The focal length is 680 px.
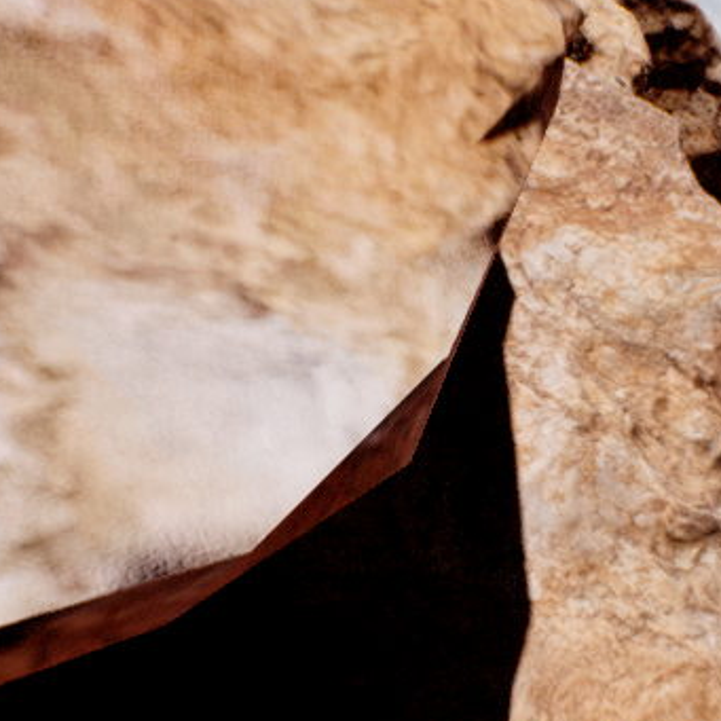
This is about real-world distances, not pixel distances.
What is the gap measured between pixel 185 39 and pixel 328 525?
1017 cm

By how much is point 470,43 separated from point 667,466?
14592mm

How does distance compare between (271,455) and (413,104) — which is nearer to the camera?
(271,455)

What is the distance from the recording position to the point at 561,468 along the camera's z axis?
15.7m

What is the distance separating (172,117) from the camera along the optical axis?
4.40 metres

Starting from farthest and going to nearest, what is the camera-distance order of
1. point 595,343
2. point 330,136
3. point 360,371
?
1. point 595,343
2. point 330,136
3. point 360,371

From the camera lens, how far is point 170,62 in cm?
458

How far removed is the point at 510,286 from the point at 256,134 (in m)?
16.4

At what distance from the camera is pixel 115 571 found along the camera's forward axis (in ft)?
8.62

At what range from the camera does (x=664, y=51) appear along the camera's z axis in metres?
46.0

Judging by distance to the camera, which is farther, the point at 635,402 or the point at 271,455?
the point at 635,402

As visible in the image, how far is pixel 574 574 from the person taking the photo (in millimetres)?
14247

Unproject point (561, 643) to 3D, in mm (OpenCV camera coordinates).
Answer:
(4113, 5784, 12986)

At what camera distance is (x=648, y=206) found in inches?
920

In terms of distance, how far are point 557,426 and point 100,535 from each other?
15119mm

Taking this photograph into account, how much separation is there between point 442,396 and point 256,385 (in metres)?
12.8

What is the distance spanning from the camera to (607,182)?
77.2 feet

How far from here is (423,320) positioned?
4.39 m

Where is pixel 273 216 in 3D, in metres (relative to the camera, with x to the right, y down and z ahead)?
(-0.51, -0.88, 4.39)

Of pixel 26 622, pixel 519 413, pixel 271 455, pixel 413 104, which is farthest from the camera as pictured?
pixel 519 413

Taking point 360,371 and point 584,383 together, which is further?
point 584,383

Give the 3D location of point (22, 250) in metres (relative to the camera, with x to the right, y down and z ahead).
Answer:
(-1.56, -0.50, 3.41)

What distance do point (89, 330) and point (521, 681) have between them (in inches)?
475
